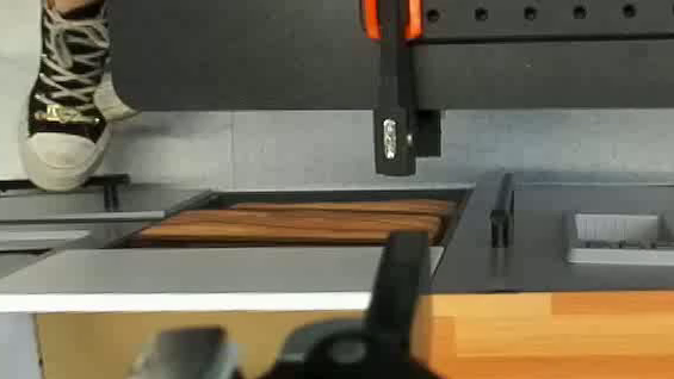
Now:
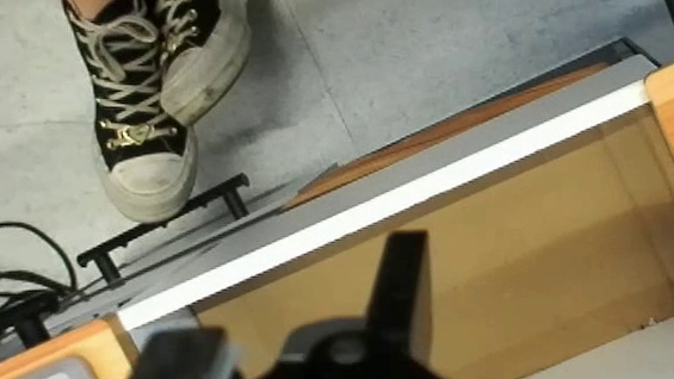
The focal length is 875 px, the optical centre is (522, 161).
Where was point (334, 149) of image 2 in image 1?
[215, 174]
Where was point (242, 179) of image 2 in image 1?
[128, 177]
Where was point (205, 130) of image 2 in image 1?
[120, 123]
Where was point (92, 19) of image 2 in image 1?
[62, 13]
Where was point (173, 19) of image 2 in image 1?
hidden
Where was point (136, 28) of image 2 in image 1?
[95, 32]
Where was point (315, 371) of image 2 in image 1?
on the gripper
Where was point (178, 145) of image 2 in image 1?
[95, 134]
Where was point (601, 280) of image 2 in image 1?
out of view
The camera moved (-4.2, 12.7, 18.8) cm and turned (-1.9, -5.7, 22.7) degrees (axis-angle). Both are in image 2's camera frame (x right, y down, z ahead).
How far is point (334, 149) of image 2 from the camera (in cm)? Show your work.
In image 1: (215, 174)
Lens distortion: small
Corrected for the turn = (215, 174) rotated by (1.9, 5.7, -22.7) degrees = (330, 243)
Disparity in y = 243 - 149 = 94 px
Pixels from centre = 243 - 161 = 82 px
Depth = (focal length * move down - pixels from centre * move ahead) / disparity = (875 * 12.7 - 82 * 18.8) / 94 = (11112.5 - 1541.6) / 94 = 9570.9 / 94 = 101.8 cm
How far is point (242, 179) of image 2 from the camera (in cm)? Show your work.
In image 1: (128, 177)
Lens distortion: small
Corrected for the turn = (128, 177) rotated by (1.9, 5.7, -22.7) degrees = (257, 277)
Disparity in y = 277 - 179 = 98 px
Pixels from centre = 277 - 161 = 116 px
Depth = (focal length * move down - pixels from centre * move ahead) / disparity = (875 * 12.7 - 116 * 18.8) / 98 = (11112.5 - 2180.8) / 98 = 8931.7 / 98 = 91.1 cm
